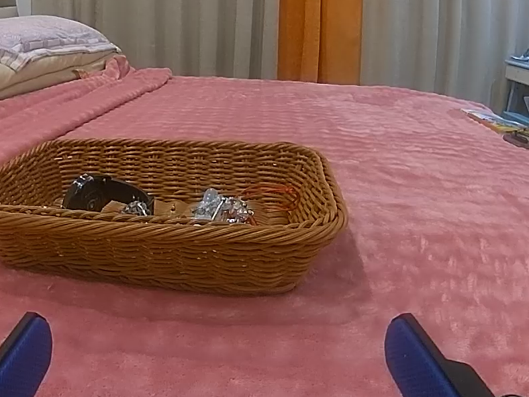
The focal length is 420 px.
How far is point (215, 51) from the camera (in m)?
1.973
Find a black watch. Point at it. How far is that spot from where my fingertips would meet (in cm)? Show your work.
Where the fingertips would meet: pixel (225, 321), depth ≈ 12.9 cm
Black watch: pixel (99, 194), depth ≈ 31.8 cm
Forward = object depth - fingertip depth = 31.8 - 12.9 = 18.9 cm
Right of the fingertips ≈ -9.8 cm
Down from the fingertips ≈ -4.6 cm
Distance = √(forward² + right² + down²) = √(18.9² + (-9.8)² + (-4.6)²) = 21.8 cm
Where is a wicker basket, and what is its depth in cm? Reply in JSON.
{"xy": [150, 251], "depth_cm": 25.6}
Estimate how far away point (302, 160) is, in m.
0.383
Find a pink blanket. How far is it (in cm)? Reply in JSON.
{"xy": [458, 241], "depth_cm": 33.2}
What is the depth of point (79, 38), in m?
1.210
